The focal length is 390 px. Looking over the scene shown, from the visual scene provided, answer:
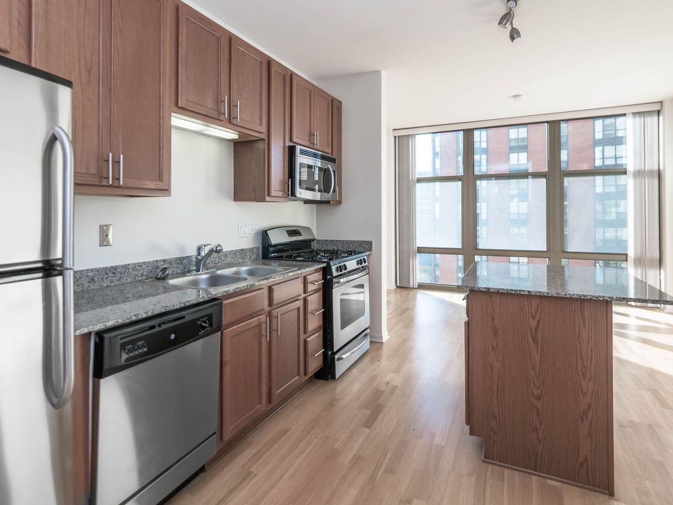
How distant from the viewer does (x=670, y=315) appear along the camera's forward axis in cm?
492

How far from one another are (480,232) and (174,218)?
15.8ft

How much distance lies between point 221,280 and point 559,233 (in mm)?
4982

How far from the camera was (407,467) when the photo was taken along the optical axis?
209cm

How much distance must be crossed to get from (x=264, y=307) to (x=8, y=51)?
5.39ft

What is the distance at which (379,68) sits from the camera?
366 cm

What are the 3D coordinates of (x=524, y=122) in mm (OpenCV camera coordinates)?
(2667, -1862, 5507)

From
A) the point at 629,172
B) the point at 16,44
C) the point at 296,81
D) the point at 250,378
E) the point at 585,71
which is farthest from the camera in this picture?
the point at 629,172

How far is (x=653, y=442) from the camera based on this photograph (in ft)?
7.63

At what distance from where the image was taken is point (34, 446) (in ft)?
3.86

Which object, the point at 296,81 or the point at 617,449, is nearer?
the point at 617,449

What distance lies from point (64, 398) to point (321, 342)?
6.46 ft

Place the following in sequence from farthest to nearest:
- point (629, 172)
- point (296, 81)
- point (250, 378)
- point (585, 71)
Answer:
point (629, 172)
point (585, 71)
point (296, 81)
point (250, 378)

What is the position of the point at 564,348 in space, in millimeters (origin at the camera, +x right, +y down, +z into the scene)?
(1082, 447, 1929)

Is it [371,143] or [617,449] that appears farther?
[371,143]

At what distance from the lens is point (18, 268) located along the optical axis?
1.09 metres

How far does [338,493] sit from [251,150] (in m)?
2.26

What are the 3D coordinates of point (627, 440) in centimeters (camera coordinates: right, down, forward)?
(165, 106, 235)

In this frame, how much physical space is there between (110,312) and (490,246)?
18.3 ft

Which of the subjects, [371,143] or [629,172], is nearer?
[371,143]

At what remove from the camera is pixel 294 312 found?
8.69 feet

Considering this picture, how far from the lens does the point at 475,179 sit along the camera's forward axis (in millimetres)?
6008

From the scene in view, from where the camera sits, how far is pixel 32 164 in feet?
3.55
